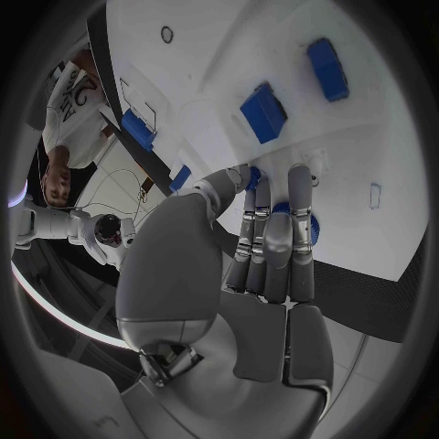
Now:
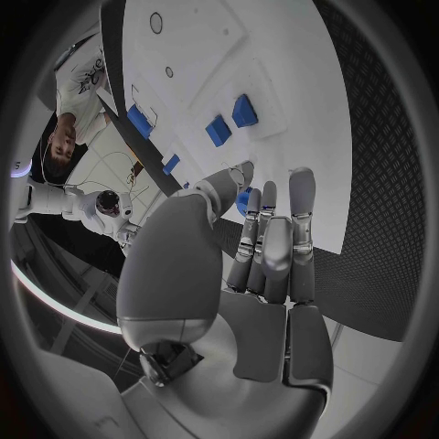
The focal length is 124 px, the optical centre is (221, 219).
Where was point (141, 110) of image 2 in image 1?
[137, 114]
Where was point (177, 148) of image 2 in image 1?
[187, 156]
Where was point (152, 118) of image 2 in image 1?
[150, 119]
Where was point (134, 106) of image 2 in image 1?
[130, 111]
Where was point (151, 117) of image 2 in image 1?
[149, 119]
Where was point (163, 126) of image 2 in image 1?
[166, 129]
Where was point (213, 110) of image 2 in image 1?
[249, 78]
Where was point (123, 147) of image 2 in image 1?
[132, 164]
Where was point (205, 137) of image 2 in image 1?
[229, 133]
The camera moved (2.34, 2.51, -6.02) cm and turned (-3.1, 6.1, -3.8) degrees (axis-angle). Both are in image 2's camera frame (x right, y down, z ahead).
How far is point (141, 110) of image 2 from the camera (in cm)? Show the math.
Same point in image 1: (137, 114)
Lens distortion: too large to triangulate
Estimated depth ~ 17.6 cm
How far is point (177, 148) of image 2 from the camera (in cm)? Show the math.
Same point in image 1: (187, 156)
Lens distortion: too large to triangulate
Estimated depth ~ 21.0 cm
